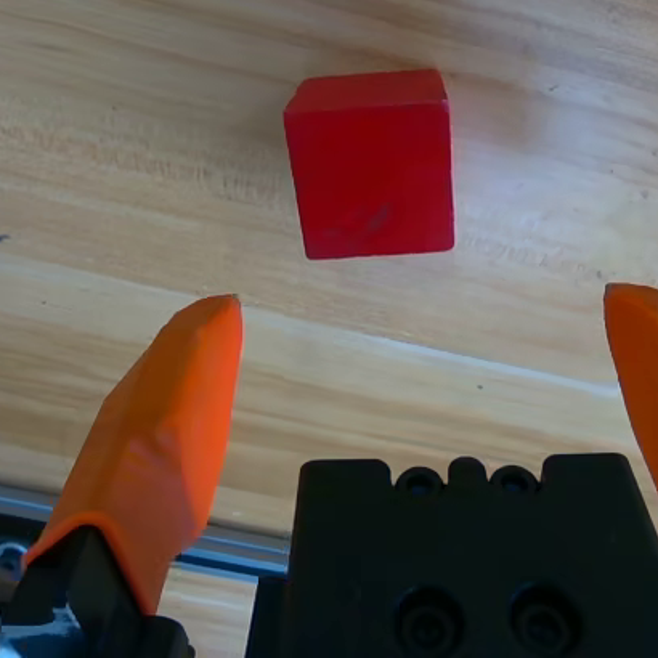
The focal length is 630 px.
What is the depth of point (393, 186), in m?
0.157
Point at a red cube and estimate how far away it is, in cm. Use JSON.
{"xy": [373, 166], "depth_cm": 15.5}
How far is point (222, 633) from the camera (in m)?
0.317
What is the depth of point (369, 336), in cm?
22.8
